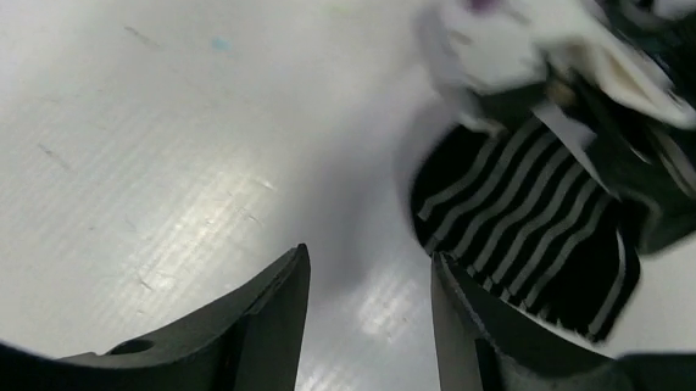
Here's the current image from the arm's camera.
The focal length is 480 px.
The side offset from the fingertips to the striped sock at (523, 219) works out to 73 millimetres to the right.
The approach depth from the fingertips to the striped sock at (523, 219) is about 67 millimetres.
